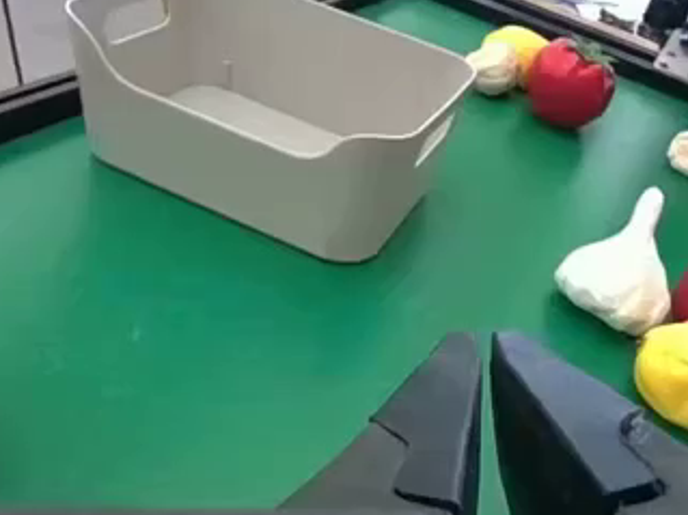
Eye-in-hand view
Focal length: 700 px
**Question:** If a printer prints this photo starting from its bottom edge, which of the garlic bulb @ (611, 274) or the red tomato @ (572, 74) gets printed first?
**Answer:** the garlic bulb

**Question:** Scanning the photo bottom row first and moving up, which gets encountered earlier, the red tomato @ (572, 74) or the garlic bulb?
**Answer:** the garlic bulb

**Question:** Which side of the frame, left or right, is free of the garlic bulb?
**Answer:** left

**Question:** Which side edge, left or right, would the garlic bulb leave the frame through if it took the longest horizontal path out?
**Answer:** left

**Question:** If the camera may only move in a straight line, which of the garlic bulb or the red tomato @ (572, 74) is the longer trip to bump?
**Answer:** the red tomato

